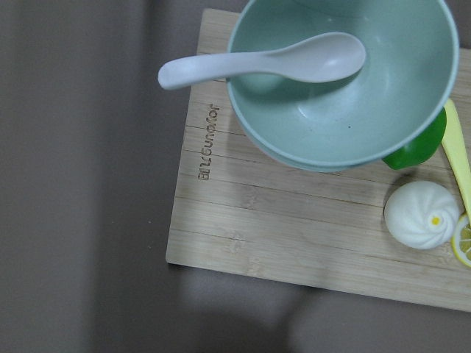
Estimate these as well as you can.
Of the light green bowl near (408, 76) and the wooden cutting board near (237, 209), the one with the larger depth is the wooden cutting board.
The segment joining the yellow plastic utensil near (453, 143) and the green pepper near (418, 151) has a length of 0.064 m.
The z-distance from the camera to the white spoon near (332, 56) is 0.256 m.
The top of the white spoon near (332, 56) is 0.115 m above the table.
